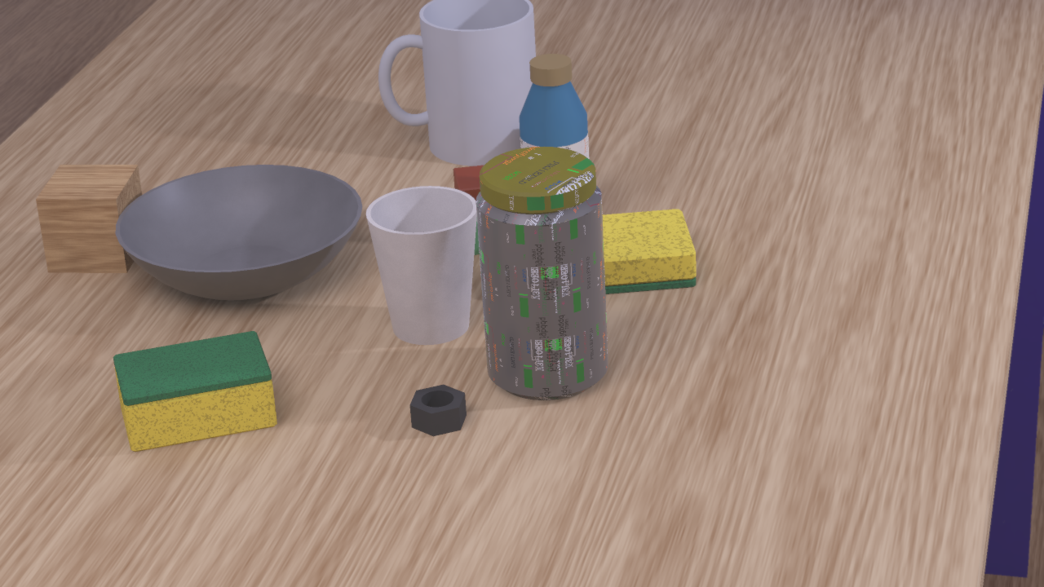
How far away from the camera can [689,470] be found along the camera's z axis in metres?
1.383

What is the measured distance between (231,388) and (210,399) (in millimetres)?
15

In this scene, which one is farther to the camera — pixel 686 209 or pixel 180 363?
pixel 686 209

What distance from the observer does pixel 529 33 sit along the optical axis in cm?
177.4

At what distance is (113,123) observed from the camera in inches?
75.29

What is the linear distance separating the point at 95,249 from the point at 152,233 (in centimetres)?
4.2

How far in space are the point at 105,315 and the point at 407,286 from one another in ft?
0.775

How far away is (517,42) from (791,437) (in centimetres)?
48.4

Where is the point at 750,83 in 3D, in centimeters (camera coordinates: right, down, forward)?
(19.4, -17.8, 191.8)

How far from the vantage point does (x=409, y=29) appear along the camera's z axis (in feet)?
6.799

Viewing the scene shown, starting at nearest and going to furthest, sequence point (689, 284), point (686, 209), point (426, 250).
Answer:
point (426, 250)
point (689, 284)
point (686, 209)

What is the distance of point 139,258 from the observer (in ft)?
5.170

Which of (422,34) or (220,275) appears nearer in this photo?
(220,275)

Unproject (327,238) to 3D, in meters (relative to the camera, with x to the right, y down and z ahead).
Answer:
(-0.143, -0.040, 1.659)

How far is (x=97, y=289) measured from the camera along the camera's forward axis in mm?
1640

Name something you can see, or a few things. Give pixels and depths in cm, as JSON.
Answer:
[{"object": "mug", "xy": [469, 76], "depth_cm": 176.2}, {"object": "sponge", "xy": [195, 390], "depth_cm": 142.5}]

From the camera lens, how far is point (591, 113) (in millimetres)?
1879

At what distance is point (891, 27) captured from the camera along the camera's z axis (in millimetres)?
2016
